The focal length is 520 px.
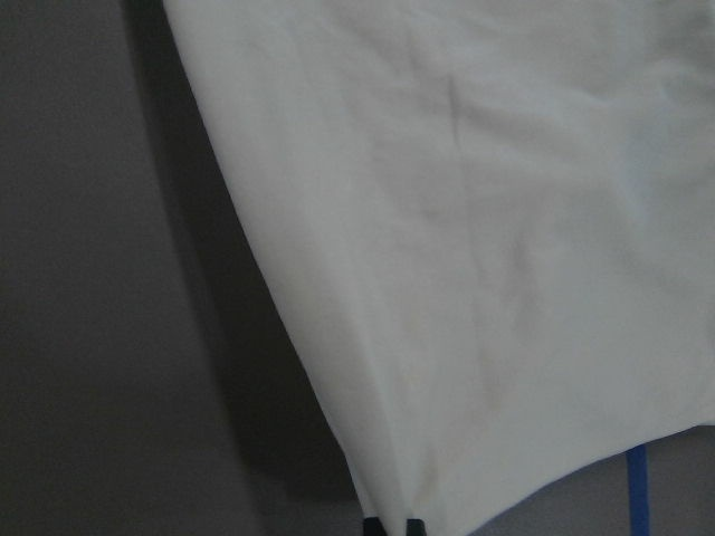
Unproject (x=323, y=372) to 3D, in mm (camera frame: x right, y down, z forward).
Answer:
(-10, 30, 155)

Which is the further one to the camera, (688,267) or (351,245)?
(688,267)

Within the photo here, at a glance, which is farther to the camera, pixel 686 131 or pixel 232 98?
pixel 686 131

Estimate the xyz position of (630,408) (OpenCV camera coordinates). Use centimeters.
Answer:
(11.3, 5.7, 21.6)

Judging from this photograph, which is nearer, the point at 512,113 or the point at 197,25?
the point at 197,25

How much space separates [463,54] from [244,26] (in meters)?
0.079

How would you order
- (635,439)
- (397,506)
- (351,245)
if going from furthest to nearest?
(635,439)
(351,245)
(397,506)

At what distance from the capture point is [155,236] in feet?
0.536

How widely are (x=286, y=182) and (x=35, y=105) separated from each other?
7.7 centimetres

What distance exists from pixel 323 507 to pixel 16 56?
0.565 ft

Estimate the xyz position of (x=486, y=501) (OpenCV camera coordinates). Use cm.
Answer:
(4.6, 8.3, 18.6)

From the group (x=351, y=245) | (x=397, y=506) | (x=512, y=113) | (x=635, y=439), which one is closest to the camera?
(x=397, y=506)

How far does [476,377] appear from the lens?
0.193m

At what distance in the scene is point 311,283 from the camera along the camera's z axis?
0.524ft

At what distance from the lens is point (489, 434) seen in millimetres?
190

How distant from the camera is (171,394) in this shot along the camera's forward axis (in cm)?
16.5

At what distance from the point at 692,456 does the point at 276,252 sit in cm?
20.7

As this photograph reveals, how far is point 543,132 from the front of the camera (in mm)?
201

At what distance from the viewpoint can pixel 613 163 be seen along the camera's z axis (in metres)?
0.213

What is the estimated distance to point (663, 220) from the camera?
0.223 m

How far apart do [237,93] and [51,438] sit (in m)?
0.120

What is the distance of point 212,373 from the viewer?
0.169m

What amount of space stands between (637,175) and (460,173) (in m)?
0.083
